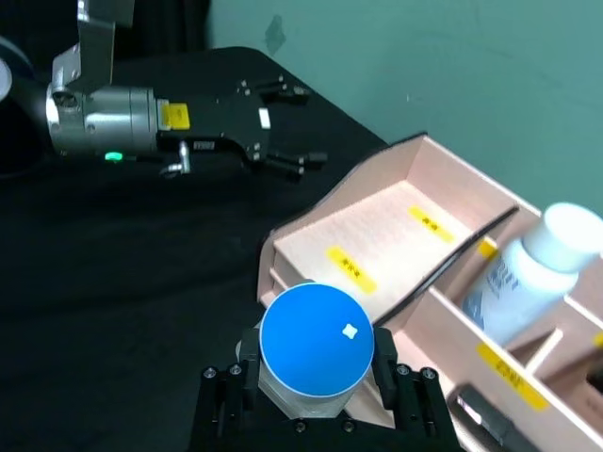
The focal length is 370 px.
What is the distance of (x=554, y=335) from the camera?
0.260m

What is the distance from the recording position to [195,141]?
0.315 metres

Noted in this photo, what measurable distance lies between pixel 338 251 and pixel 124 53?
2.851 feet

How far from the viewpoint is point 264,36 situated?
759mm

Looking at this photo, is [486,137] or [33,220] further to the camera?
[486,137]

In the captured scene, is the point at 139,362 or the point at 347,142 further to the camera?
the point at 347,142

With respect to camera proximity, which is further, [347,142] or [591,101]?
[347,142]

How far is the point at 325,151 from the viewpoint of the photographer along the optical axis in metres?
0.561

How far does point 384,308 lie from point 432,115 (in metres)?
0.353

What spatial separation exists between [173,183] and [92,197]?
92 millimetres

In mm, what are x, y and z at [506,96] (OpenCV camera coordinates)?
(247, -155, 437)

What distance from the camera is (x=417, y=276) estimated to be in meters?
0.305

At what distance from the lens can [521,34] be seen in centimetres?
40.2

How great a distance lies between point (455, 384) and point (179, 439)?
0.211 metres

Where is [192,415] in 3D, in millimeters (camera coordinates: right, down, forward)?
(-82, 146, 283)

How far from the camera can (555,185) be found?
432 mm

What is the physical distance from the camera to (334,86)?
659mm
